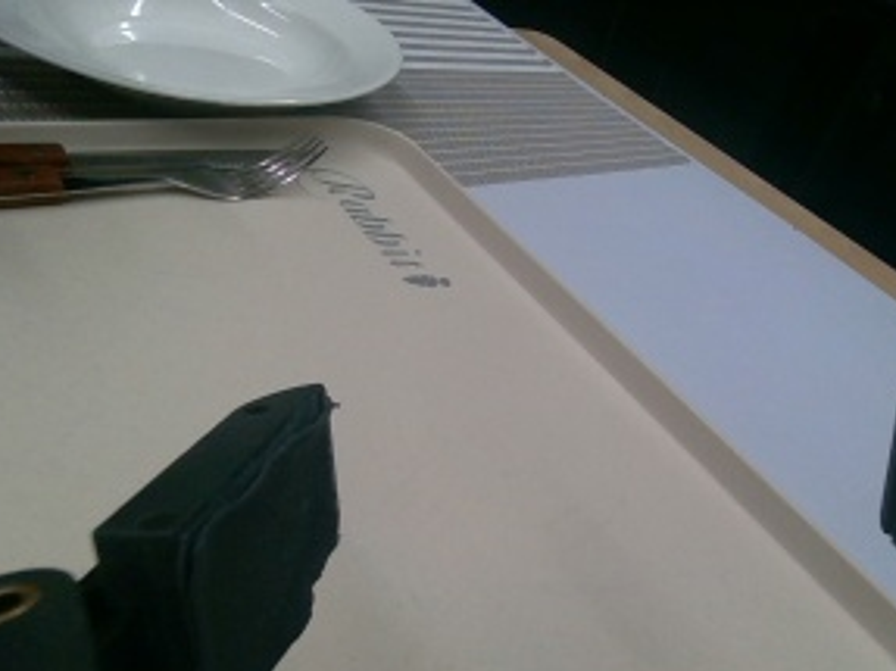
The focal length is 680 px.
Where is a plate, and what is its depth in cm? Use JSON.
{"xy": [238, 54], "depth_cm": 38.8}
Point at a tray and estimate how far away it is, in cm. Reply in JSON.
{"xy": [588, 597], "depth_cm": 19.9}
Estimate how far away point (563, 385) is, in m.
0.265
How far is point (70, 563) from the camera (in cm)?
16.2
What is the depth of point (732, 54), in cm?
153.1
